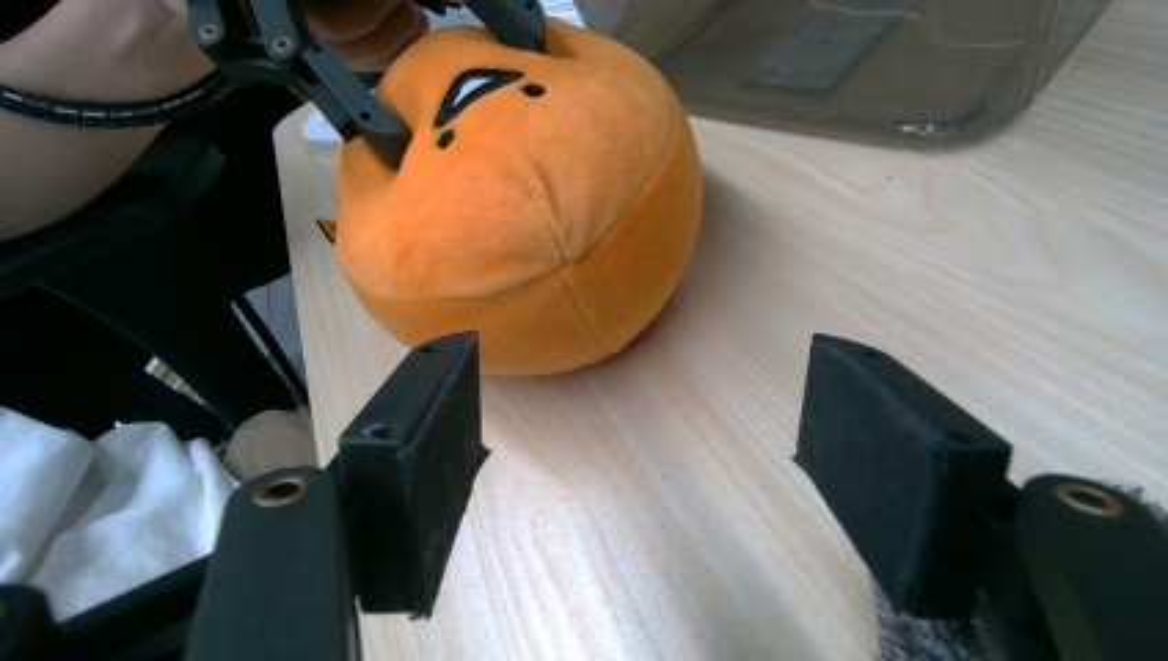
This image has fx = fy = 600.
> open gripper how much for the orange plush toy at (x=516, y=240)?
Around 0.11m across.
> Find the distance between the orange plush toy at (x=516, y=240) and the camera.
About 0.15m.
